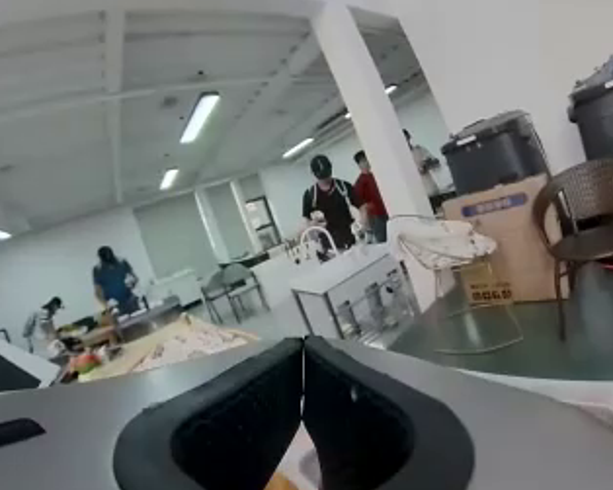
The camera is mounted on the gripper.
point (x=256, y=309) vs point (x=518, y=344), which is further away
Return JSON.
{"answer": "point (x=256, y=309)"}

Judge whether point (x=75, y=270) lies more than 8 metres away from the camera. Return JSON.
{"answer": false}

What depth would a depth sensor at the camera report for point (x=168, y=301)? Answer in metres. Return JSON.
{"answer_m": 3.22}

